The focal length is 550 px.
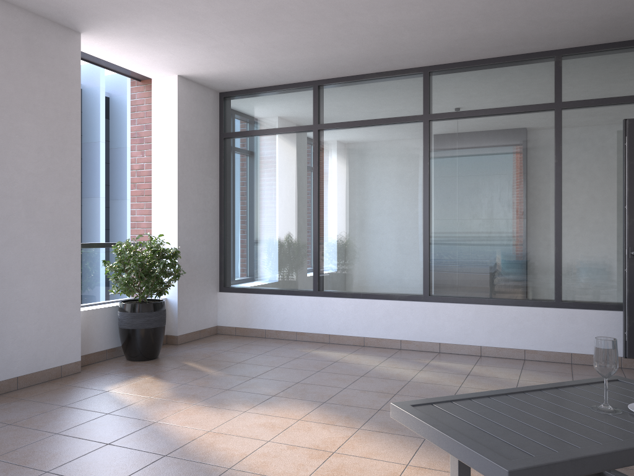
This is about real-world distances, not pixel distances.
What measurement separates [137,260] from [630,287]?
4.26m

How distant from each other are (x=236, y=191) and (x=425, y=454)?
4.29 meters

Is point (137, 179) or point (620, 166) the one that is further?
point (137, 179)

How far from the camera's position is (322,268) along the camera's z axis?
6093 millimetres

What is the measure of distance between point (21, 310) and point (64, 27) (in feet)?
7.64

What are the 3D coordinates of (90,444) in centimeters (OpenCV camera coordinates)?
(-126, 115, 307)

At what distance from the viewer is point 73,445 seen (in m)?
3.05

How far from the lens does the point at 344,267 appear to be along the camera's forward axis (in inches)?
236

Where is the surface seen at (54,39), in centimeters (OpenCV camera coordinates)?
(-213, -161, 446)

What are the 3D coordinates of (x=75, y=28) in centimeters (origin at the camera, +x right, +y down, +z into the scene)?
(-202, -175, 458)

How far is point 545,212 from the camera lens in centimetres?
517

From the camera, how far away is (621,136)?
4913 millimetres

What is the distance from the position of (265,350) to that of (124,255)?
5.52 feet

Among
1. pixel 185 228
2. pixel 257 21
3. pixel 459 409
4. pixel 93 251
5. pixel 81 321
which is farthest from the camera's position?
pixel 185 228

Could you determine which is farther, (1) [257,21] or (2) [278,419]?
(1) [257,21]

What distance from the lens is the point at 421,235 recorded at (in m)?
5.64

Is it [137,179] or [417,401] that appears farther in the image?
[137,179]

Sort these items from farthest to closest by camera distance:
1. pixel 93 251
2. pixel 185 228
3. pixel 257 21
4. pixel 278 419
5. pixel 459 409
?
pixel 185 228, pixel 93 251, pixel 257 21, pixel 278 419, pixel 459 409

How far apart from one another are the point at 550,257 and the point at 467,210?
2.91ft

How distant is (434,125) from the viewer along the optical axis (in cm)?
559

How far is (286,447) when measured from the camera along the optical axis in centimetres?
302

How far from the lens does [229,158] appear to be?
21.6 ft

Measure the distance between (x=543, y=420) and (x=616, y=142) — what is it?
147 inches
